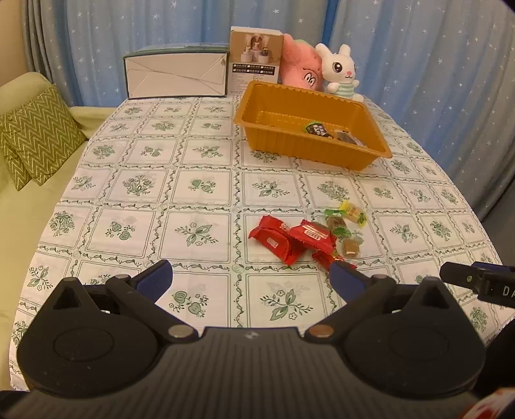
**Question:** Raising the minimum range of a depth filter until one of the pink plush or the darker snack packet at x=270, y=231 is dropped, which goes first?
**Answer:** the darker snack packet

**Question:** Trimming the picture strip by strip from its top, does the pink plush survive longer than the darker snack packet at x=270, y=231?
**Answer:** no

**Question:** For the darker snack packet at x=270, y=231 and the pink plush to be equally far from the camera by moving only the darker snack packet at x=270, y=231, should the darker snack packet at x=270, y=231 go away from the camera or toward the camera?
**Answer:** away from the camera

